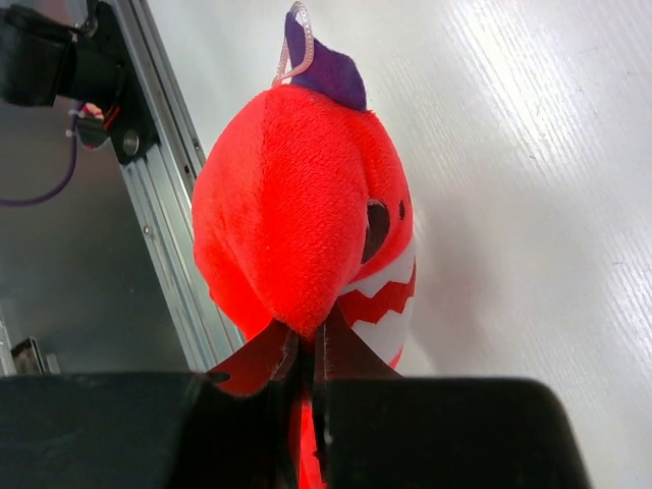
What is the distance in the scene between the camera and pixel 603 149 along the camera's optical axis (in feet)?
0.830

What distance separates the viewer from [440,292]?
1.019ft

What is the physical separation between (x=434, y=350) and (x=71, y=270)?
1.692 feet

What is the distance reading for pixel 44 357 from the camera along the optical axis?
0.608 m

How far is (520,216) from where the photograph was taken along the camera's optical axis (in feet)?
0.917

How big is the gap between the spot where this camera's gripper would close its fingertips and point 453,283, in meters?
0.186

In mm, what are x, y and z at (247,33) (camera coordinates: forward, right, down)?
(387, -79, -208)

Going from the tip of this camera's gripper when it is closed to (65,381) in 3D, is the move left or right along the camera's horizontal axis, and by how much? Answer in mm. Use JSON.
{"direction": "left", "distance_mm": 17}

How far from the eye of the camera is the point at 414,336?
12.74 inches

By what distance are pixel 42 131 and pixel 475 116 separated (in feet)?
1.997

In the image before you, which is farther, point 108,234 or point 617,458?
point 108,234

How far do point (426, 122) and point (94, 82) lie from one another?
14.53 inches

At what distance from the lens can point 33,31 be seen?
36.5 cm

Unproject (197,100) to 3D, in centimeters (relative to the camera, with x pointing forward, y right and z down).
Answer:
(42.6, -13.9, -15.7)

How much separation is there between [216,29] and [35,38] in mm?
164

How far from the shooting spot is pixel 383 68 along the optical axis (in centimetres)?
32.2

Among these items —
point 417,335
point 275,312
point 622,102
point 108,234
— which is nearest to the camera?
point 275,312

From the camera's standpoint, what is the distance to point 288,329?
0.103 meters

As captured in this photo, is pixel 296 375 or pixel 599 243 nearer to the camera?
pixel 296 375

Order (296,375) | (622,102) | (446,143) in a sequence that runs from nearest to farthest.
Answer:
(296,375) < (622,102) < (446,143)

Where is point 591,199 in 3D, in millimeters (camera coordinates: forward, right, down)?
(258, 171, -31)

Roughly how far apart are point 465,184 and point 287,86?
0.671ft

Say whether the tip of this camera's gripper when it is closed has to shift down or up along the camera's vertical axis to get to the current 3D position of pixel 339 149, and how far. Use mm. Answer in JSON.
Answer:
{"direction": "up", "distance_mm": 48}

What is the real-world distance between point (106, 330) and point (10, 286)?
0.270 m

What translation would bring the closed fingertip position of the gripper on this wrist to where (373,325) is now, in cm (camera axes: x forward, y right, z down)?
(0.5, 2.3, 1.1)

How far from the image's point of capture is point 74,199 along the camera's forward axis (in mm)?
552

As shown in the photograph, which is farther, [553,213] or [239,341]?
[239,341]
